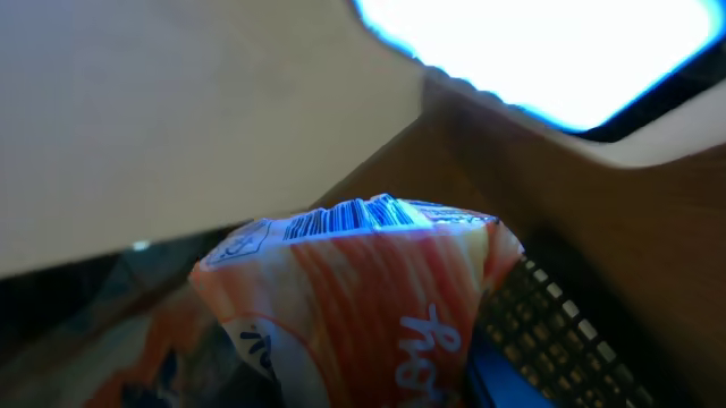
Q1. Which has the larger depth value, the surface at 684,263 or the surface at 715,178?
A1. the surface at 684,263

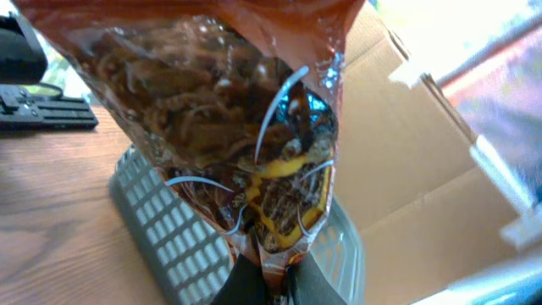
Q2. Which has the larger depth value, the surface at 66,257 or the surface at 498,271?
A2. the surface at 498,271

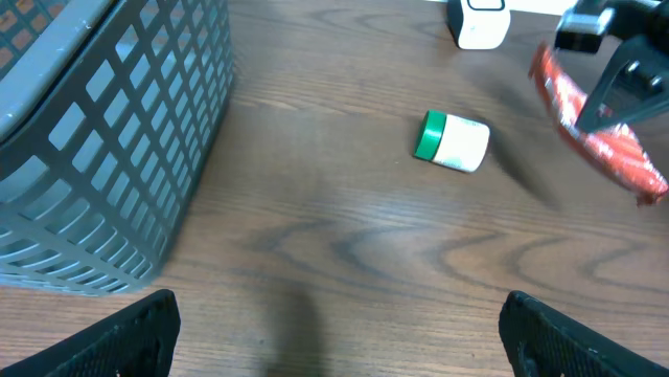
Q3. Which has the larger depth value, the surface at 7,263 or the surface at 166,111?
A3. the surface at 166,111

